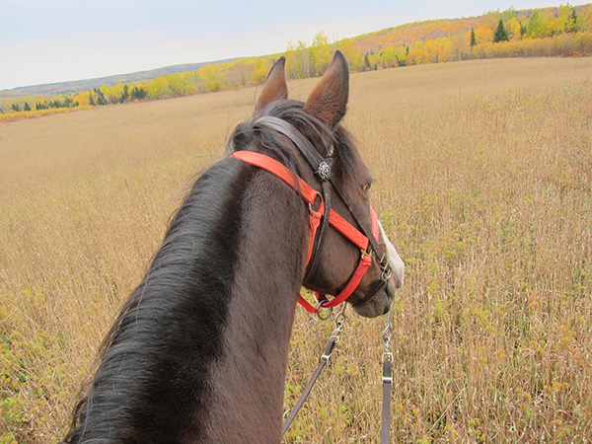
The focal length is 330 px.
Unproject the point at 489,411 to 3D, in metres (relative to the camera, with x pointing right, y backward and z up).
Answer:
(1.26, -2.15, -1.24)

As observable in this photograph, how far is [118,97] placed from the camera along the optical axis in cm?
7056

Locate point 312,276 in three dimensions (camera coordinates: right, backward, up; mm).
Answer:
(63, -1288, -214)

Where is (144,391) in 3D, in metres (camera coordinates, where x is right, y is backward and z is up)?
(-0.34, -0.74, -0.38)

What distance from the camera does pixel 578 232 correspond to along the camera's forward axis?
3.54 metres

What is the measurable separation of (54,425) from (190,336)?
2.31m

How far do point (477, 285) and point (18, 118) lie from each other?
182 ft

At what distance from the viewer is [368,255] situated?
1405mm

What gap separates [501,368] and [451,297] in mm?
683

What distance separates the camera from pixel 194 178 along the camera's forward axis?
4.34 ft

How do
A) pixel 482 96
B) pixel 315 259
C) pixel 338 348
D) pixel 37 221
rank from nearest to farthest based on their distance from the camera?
pixel 315 259, pixel 338 348, pixel 37 221, pixel 482 96

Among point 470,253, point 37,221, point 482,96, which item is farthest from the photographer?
point 482,96

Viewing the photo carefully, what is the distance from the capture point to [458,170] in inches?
224

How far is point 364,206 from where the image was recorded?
4.56ft

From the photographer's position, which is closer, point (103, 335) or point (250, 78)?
point (103, 335)

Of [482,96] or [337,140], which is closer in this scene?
[337,140]

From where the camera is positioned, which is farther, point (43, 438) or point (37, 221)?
point (37, 221)

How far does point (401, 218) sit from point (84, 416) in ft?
13.0

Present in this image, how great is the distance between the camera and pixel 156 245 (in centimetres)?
439

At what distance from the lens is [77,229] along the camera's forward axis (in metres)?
5.38

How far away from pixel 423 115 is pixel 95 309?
392 inches

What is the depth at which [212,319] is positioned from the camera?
850 millimetres

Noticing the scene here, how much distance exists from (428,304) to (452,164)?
156 inches
